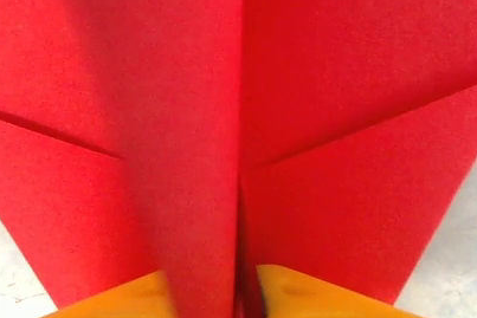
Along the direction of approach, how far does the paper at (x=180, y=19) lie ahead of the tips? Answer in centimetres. 1.0 cm
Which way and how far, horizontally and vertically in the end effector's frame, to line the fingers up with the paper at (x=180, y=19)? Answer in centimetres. 0.8 cm left / 5.2 cm up
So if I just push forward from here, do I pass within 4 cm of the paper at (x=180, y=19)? no
